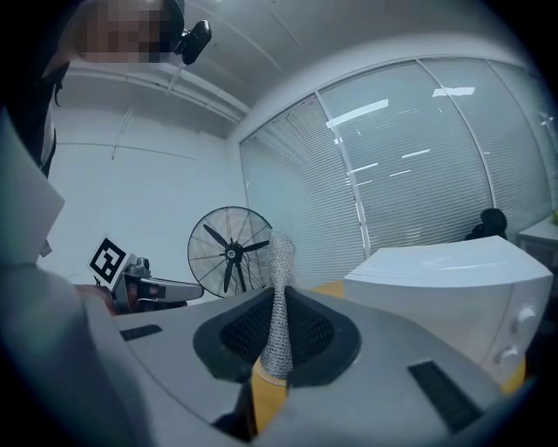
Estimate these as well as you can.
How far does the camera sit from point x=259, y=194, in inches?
Looks like 53 inches.

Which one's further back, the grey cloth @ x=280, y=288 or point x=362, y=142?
Point x=362, y=142 sits farther back.

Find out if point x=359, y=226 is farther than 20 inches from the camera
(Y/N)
Y

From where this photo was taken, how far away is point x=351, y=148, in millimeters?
I'd say 826 millimeters.

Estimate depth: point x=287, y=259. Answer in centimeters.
12 centimeters, roughly.

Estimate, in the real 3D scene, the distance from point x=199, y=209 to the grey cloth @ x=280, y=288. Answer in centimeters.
About 139 centimeters, straight-line.

